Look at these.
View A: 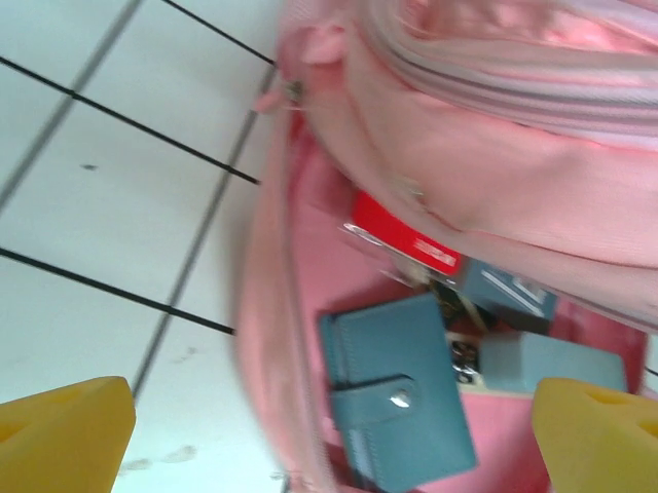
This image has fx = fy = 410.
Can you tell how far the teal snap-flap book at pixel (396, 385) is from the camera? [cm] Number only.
23.4

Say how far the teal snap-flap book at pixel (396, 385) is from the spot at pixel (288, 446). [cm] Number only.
6.9

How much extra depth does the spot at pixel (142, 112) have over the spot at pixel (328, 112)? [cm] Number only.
3.6

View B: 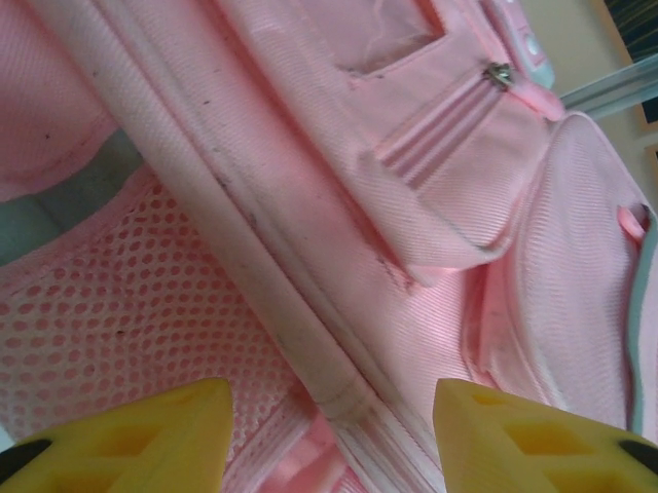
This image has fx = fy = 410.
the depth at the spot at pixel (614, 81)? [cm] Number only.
58.0

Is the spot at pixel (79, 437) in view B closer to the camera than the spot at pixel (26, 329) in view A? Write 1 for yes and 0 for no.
1

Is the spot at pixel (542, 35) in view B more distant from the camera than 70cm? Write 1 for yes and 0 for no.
0

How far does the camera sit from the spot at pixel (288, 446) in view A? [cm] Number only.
22.3

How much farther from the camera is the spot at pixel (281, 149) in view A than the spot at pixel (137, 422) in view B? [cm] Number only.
16.4

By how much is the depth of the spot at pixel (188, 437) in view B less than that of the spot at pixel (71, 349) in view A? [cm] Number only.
13.8

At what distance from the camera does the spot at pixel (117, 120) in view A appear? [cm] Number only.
24.8

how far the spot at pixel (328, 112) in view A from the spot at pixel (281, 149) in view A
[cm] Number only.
3.6

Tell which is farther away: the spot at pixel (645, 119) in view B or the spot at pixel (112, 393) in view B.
spot at pixel (645, 119) in view B

